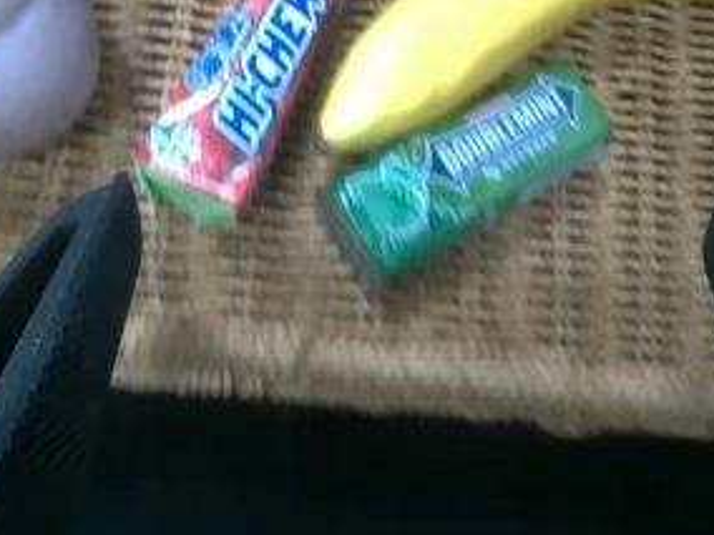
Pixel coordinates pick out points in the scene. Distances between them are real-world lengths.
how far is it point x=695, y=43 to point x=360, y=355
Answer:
About 18.3 centimetres.
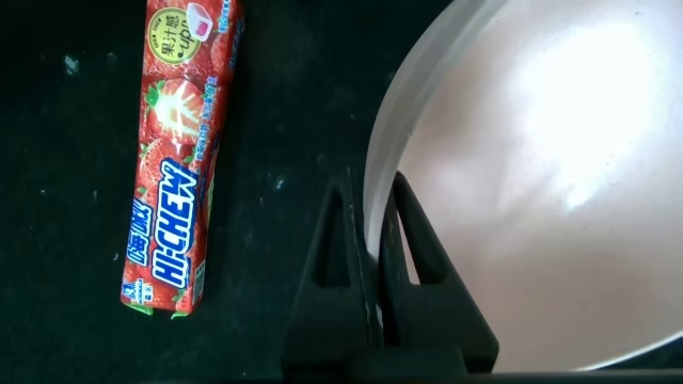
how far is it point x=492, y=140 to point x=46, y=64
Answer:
About 17.2 centimetres.
